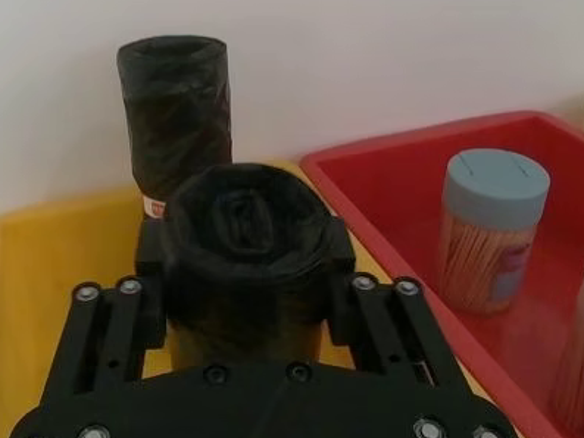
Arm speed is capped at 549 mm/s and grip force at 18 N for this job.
how far apart the spot at pixel 450,12 and the garbage bag at 249,244
A rough figure will do.

roughly 266 mm

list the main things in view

two black rolls, toothpick container, red bin, yellow bin, black gripper

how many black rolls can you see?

Two

What distance separates the garbage bag at 249,244 from the camera? A rough figure will do.

roughly 155 mm

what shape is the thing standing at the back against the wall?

It's roughly a cylinder standing upright.

I need the actual distance from the spot at pixel 449,322 to the spot at pixel 52,412, not the on-screen one. A rough figure will do.

roughly 166 mm

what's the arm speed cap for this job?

The arm speed cap is 549 mm/s.

